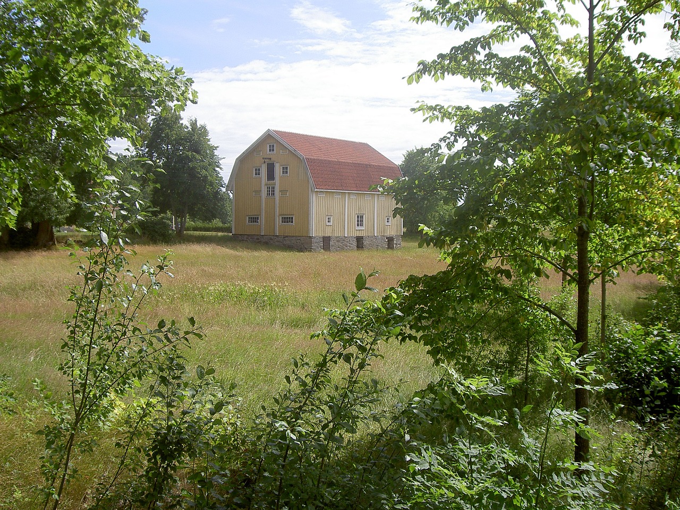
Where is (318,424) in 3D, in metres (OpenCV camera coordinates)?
(-0.14, 1.12, 3.20)

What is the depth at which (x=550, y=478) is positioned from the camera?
2494 mm

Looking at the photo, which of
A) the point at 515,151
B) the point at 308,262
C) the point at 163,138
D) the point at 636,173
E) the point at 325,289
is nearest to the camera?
the point at 515,151

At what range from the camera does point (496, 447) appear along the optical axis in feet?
8.92

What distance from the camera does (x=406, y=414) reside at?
3021mm

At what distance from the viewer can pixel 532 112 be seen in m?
3.74

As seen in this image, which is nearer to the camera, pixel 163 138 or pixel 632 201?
pixel 632 201

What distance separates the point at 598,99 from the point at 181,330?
29.6ft

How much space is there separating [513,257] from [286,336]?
22.3 ft

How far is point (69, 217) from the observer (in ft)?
96.5

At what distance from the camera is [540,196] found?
4.40 meters

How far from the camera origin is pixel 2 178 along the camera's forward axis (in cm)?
420

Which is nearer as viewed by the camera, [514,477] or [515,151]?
[514,477]

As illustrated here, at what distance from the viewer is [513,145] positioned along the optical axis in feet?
12.1

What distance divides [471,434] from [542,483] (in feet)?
1.60

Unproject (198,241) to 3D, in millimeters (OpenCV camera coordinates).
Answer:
(-10902, -1006, 37250)

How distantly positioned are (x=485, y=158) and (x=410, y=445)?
199 cm

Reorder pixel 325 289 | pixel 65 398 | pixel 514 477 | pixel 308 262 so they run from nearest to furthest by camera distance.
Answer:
pixel 514 477 < pixel 65 398 < pixel 325 289 < pixel 308 262

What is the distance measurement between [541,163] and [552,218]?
952 mm

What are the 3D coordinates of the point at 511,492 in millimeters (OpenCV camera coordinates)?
(830, 1149, 2334)

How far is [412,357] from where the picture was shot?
30.5 ft

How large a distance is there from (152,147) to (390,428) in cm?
4420

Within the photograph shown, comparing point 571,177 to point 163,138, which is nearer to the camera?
point 571,177
